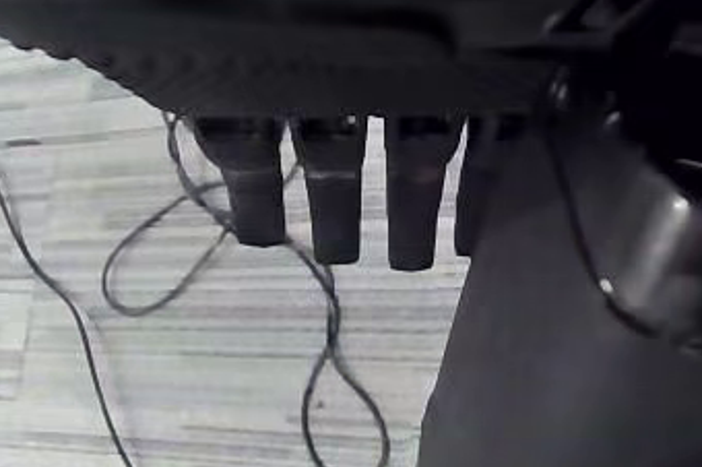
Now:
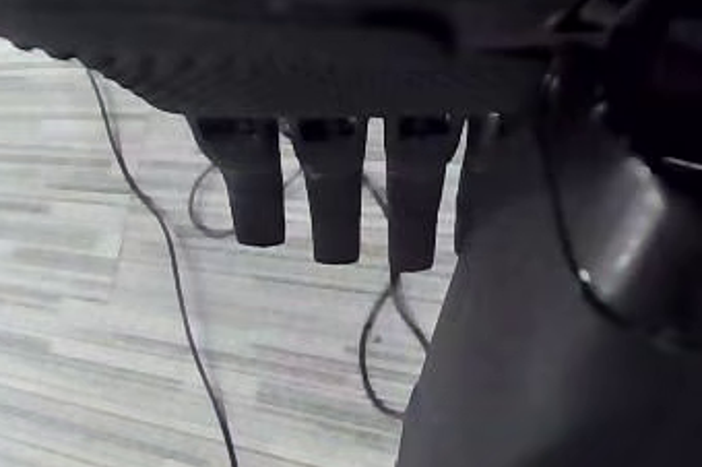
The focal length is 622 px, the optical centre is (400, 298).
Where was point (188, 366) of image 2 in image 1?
[112, 459]
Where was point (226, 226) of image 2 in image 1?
[145, 302]
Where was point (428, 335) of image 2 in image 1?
[374, 394]
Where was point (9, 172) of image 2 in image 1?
out of view
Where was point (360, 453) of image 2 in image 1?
out of view
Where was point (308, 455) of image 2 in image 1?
out of view
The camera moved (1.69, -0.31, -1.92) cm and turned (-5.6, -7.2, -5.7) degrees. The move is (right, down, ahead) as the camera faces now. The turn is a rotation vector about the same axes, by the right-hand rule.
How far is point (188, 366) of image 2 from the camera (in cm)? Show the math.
In image 1: (112, 459)
Lens distortion: small
Corrected for the turn = (112, 459) rotated by (5.6, 7.2, 5.7) degrees = (196, 366)
Shift in x = 196 - 188 = 8 px, too small to triangulate
Estimated depth ~ 75.5 cm
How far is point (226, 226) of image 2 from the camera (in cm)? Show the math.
In image 1: (145, 302)
Lens distortion: small
Corrected for the turn = (145, 302) rotated by (5.6, 7.2, 5.7) degrees = (235, 221)
Shift in x = 235 - 226 = 9 px, too small to triangulate
Estimated depth ~ 76.3 cm
